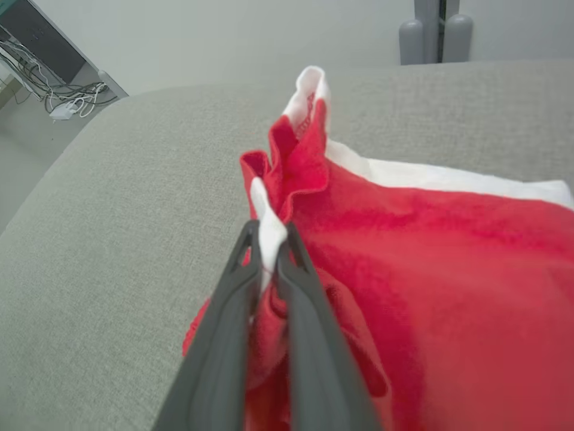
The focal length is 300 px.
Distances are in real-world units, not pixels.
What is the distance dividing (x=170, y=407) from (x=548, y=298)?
153 millimetres

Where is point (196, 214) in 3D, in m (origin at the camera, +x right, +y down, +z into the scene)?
(-0.078, -0.001, 0.249)

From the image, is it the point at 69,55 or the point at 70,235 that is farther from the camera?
the point at 69,55

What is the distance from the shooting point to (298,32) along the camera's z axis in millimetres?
580

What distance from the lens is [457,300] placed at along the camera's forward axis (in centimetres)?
13.6

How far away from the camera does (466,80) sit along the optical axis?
23.7 centimetres

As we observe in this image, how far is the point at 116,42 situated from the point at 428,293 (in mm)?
1020

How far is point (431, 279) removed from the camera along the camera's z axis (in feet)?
0.471

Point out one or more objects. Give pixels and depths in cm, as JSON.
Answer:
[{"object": "garment", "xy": [458, 269], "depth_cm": 14.5}]

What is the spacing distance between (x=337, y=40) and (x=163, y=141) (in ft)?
1.367

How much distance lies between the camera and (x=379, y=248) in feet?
0.524

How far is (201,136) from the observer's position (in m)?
0.314

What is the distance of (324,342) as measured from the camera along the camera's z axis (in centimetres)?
6.1

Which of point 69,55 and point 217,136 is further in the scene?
point 69,55

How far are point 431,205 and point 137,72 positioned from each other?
40.31 inches

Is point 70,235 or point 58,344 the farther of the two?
point 70,235

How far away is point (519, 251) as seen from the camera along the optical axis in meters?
0.145

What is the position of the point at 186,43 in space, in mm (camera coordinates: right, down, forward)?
(-254, -435, 719)
